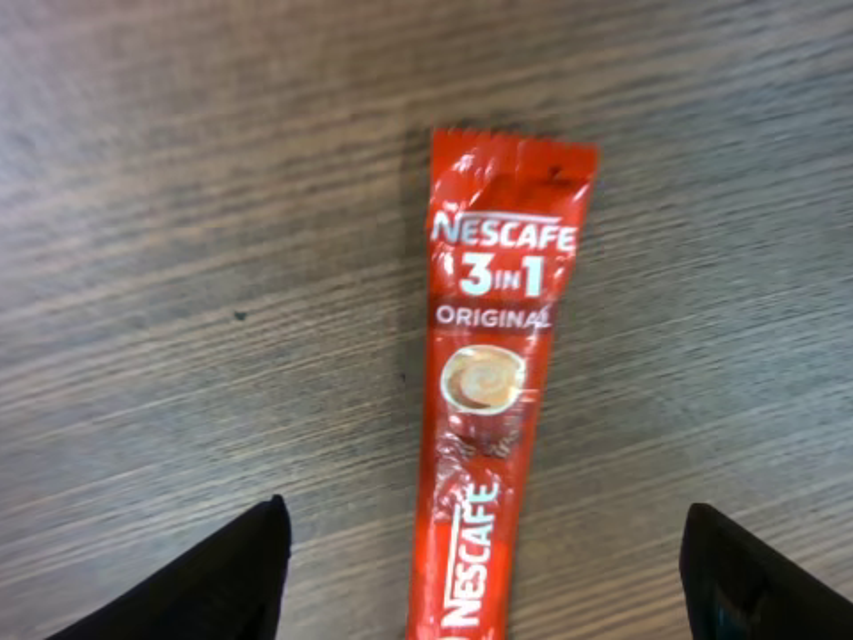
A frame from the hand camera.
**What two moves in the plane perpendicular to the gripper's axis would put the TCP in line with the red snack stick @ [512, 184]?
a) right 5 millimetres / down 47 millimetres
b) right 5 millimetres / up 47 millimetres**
b

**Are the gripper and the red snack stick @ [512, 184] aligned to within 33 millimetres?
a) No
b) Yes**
a

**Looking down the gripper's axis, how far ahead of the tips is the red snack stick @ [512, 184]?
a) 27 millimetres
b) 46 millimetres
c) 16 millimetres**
b

